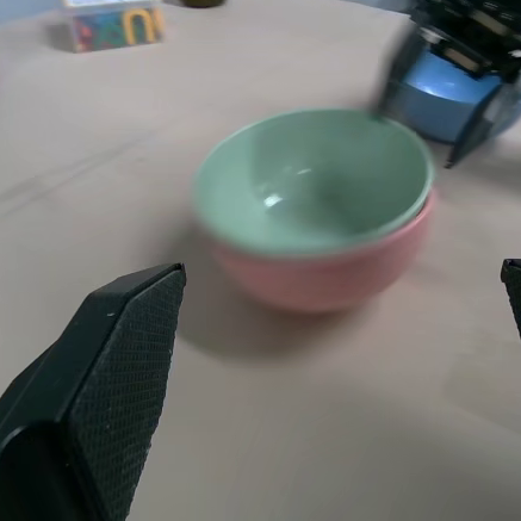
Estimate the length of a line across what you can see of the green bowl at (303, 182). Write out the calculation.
True size ≈ 12.9 cm
Opposite edges: (196, 182), (432, 182)
Size in the image = 432 - 196 = 236 px
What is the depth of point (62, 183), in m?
0.375
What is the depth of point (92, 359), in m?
0.063
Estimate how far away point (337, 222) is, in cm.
31.4
